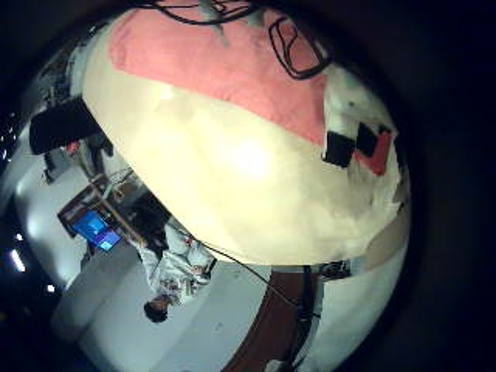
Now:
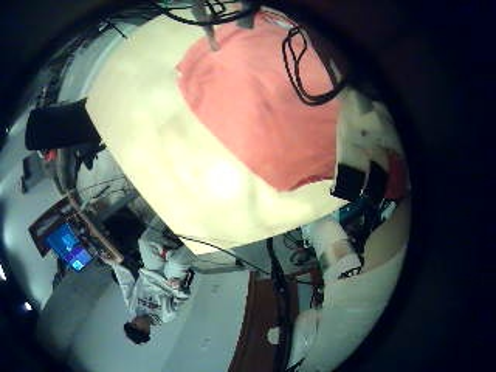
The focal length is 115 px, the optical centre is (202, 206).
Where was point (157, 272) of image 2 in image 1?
[181, 256]
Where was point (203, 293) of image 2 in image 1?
[223, 279]
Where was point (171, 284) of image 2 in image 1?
[193, 270]
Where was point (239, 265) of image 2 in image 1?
hidden
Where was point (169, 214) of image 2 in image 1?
[187, 219]
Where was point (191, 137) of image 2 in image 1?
[208, 116]
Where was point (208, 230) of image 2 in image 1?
[233, 244]
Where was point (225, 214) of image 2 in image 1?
[259, 234]
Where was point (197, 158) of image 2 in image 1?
[221, 154]
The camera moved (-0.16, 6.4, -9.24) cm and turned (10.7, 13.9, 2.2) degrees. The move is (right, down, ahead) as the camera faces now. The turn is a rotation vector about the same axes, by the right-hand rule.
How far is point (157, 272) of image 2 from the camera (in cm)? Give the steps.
Match in image 1: (181, 256)
Lens distortion: too large to triangulate
Depth by eye ~ 101.6 cm
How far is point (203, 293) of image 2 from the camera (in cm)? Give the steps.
Match in image 1: (223, 279)
Lens distortion: too large to triangulate
Depth by eye ~ 153.1 cm
